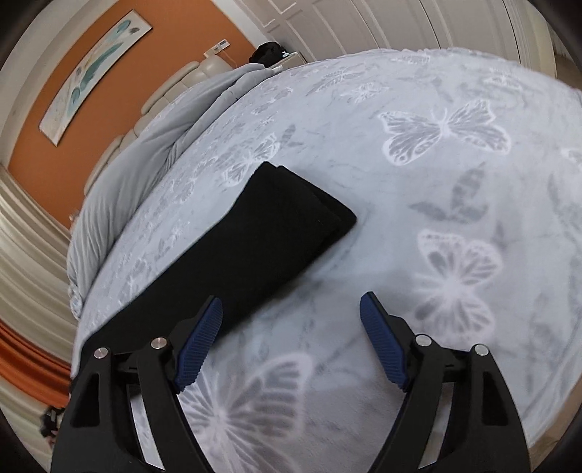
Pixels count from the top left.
Depth to pixel (x=399, y=102), please.
around 19.5 centimetres

is pixel (x=423, y=183) more distant from the lens than pixel (x=415, y=113)
no

Less than 70 centimetres between the lens and pixel (x=171, y=213)?
yes

